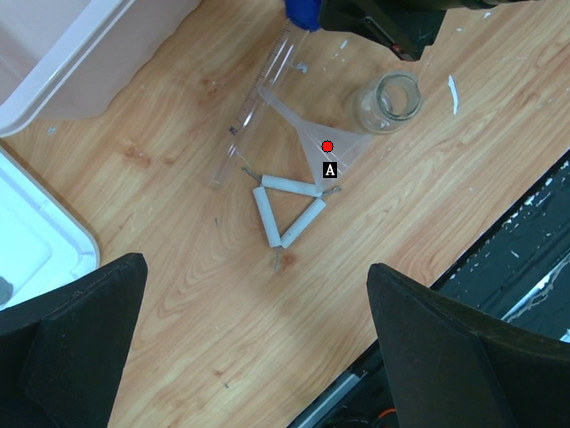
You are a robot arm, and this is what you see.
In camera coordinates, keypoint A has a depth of 0.326 m.
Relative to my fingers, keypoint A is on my right.
